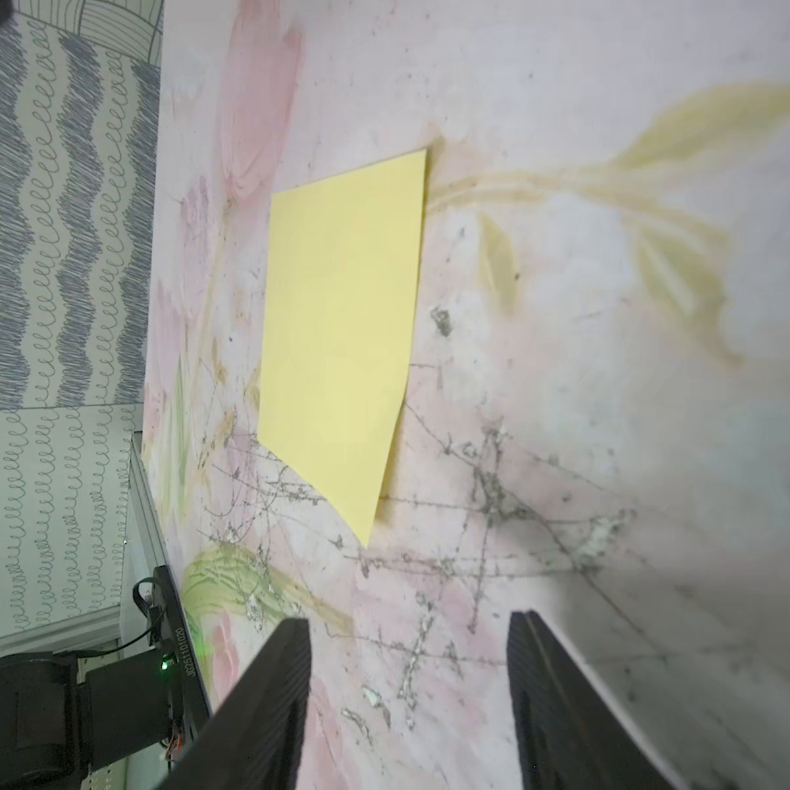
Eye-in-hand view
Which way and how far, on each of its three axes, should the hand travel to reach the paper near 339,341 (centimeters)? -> Left 2.7 cm, up 2.4 cm, forward 10.1 cm
